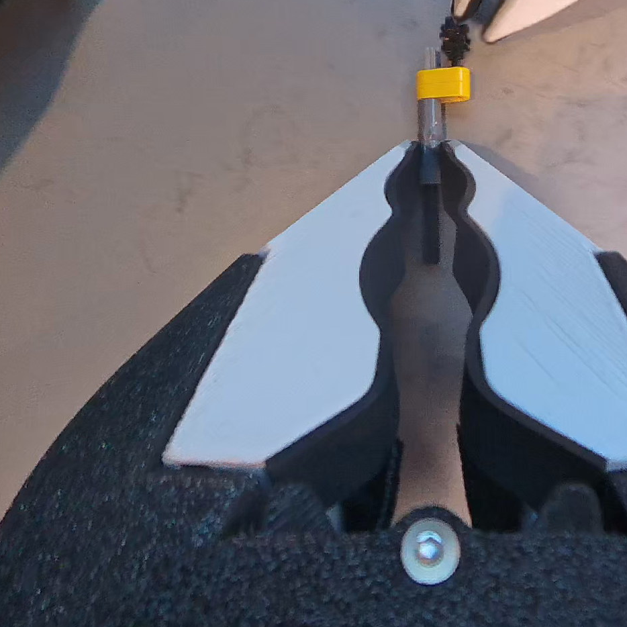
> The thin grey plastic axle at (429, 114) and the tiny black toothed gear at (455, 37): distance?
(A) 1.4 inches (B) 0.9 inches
(B) 0.9 inches
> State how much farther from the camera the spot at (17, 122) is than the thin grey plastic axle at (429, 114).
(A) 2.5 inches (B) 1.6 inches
(B) 1.6 inches
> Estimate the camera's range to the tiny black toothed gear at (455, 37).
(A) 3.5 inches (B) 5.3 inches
(B) 5.3 inches
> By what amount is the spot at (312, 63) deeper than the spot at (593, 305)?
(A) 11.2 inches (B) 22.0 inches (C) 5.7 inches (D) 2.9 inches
(D) 2.9 inches
